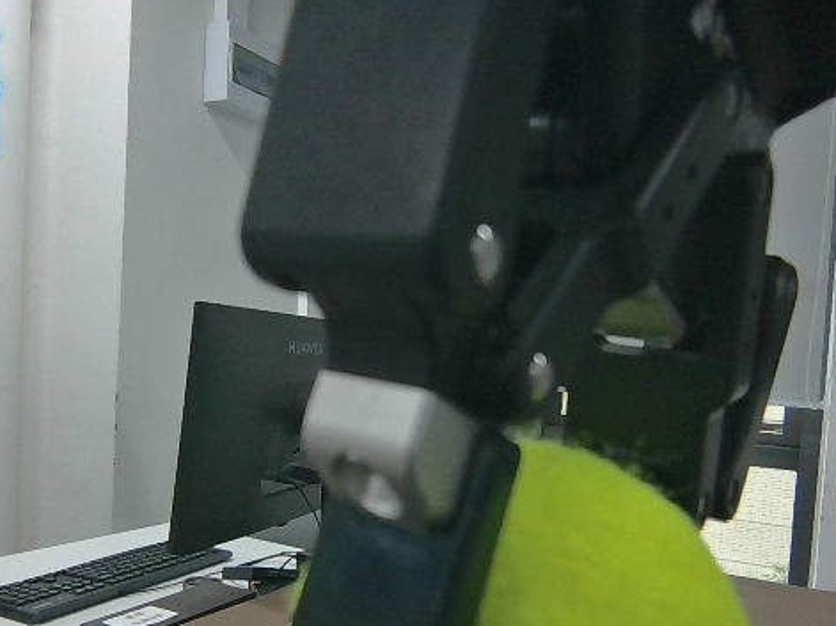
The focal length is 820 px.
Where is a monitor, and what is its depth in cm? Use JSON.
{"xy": [245, 483], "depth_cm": 114.8}
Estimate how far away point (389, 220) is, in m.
0.081
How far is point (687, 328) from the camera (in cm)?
15.7
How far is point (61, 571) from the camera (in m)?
1.329
